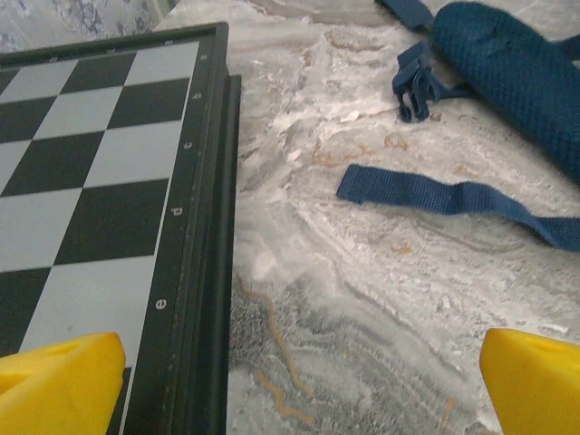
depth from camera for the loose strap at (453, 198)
about 17.4 cm
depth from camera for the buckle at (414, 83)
about 21.4 cm
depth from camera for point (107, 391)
about 8.7 cm
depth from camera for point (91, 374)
about 8.1 cm
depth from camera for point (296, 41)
about 29.6 cm
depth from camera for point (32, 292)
about 12.9 cm
